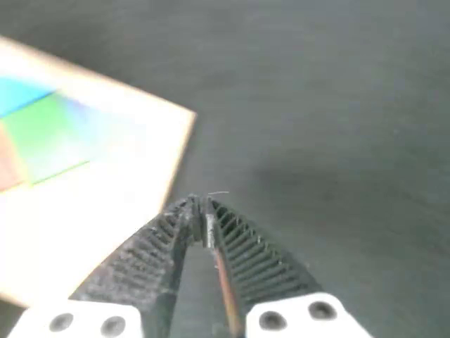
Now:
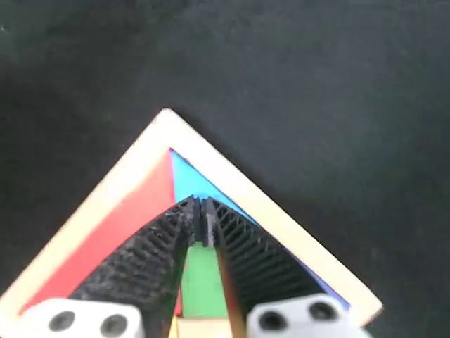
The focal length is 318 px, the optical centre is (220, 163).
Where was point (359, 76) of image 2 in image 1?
out of view
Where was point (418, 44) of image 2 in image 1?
out of view
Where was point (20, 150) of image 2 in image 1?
out of view
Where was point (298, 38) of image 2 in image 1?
out of view
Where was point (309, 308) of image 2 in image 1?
on the gripper
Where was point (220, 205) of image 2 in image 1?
on the gripper
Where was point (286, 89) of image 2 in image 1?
out of view
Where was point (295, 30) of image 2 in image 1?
out of view
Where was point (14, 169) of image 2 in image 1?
out of view
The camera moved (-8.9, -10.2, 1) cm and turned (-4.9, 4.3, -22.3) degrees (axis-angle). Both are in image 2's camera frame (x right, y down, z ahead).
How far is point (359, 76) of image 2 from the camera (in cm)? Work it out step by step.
In image 1: out of view, so can't triangulate
Estimated depth ≈ 12.5 cm
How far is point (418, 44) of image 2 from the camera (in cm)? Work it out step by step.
In image 1: out of view, so can't triangulate
Estimated depth ≈ 12.3 cm
